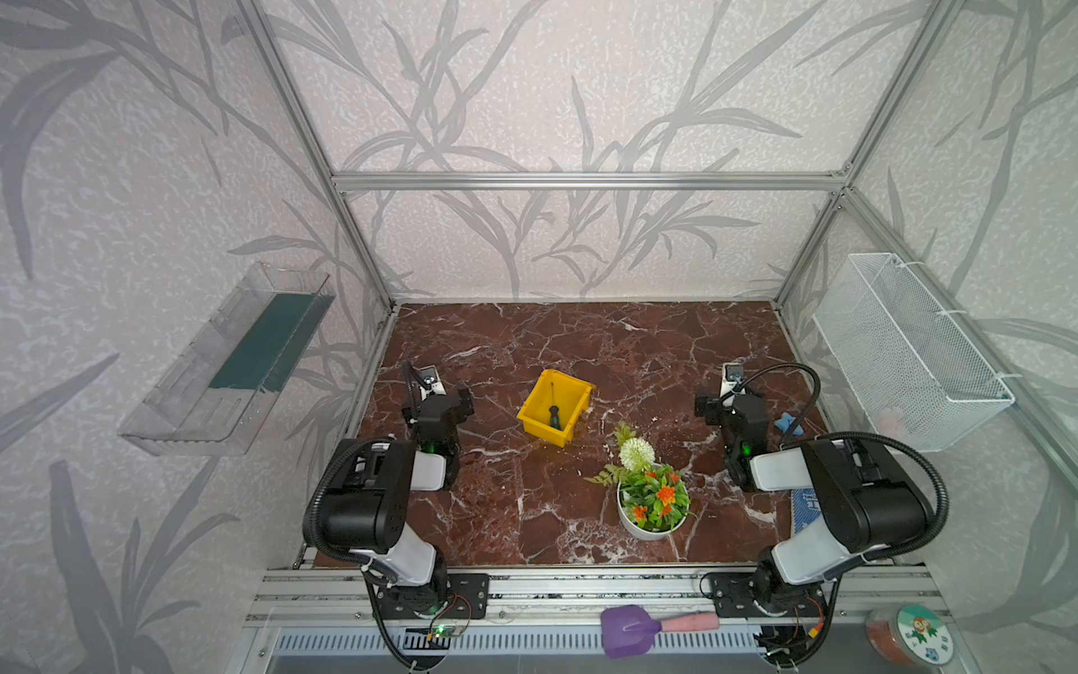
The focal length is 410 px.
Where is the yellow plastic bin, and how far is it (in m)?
(548, 416), 0.982 m
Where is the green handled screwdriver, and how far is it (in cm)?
(555, 420), 96.0 cm
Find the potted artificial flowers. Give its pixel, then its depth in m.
(655, 497), 0.682 m
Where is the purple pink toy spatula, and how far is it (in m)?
(627, 631), 0.706 m
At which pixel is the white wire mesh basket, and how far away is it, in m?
(937, 397), 0.617 m
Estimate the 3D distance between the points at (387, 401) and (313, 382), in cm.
16.7
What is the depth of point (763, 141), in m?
0.93
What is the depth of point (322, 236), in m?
0.96
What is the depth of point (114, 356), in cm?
52.2
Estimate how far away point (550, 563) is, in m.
0.79
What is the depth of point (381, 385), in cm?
104.9
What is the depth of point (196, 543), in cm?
63.6
